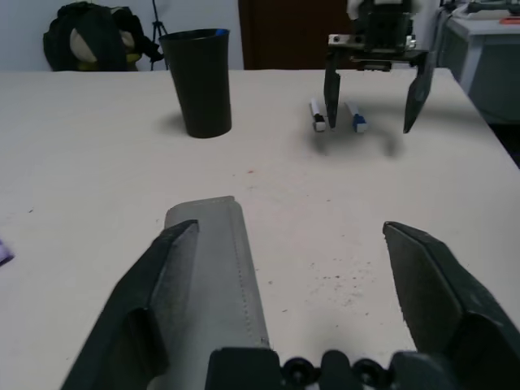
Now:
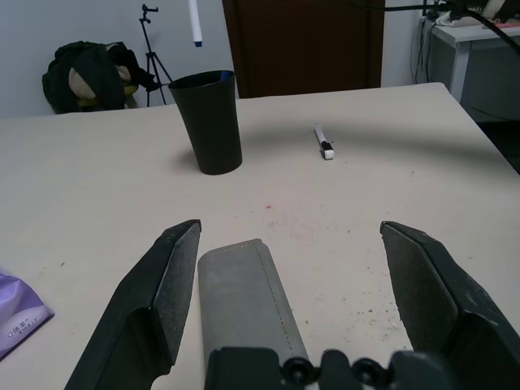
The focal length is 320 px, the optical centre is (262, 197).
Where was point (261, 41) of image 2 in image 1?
[271, 20]
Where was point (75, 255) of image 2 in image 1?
[47, 203]
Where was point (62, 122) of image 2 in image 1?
[57, 79]
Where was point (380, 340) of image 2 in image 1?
[343, 304]
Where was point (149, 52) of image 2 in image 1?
[156, 21]
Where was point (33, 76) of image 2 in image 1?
[34, 35]
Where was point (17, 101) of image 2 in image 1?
[15, 58]
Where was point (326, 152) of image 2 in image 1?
[317, 124]
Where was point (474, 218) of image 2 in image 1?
[459, 198]
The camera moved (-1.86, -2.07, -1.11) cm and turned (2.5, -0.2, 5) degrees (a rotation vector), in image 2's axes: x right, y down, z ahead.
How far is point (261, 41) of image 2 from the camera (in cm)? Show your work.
Match in image 1: (271, 20)
Lens distortion: small
Corrected for the turn = (271, 20) rotated by (-2.5, 0.2, -5) degrees = (257, 38)
Shift in x = 257 - 261 = -4 px, too small to triangulate
Estimated depth ≈ 206.3 cm
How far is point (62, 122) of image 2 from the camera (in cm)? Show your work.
Match in image 1: (57, 79)
Lens distortion: small
Corrected for the turn = (57, 79) rotated by (-2.5, 0.2, -5) degrees = (53, 113)
Shift in x = 53 - 62 = -9 px, too small to triangulate
Estimated depth ≈ 78.7 cm
